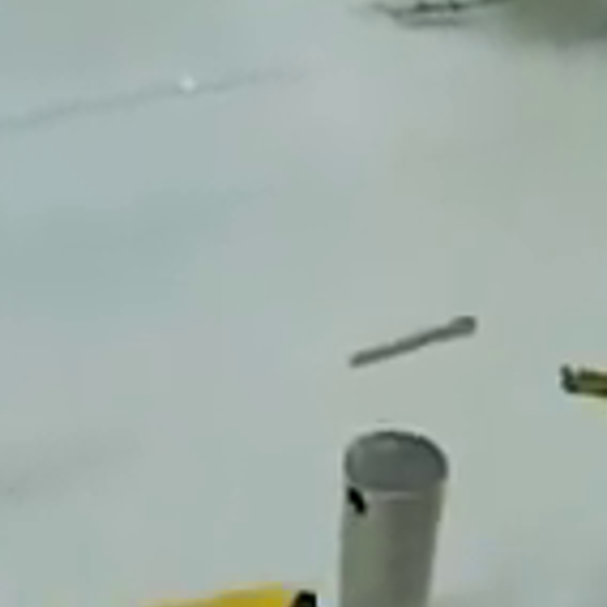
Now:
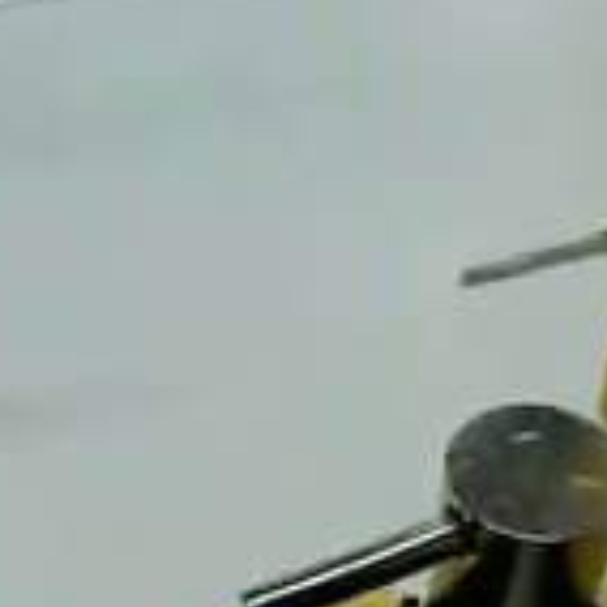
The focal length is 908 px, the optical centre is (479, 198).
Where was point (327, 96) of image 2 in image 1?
[234, 214]
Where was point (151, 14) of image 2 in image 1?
[77, 143]
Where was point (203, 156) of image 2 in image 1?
[143, 270]
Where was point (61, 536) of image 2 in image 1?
[92, 554]
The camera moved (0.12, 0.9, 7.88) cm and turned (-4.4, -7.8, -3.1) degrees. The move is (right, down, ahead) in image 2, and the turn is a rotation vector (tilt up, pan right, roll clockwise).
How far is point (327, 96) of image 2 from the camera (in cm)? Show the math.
In image 1: (234, 214)
Lens distortion: too large to triangulate
Estimated depth ≈ 32.2 cm
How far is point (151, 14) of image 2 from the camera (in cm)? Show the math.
In image 1: (77, 143)
Lens distortion: too large to triangulate
Estimated depth ≈ 38.1 cm
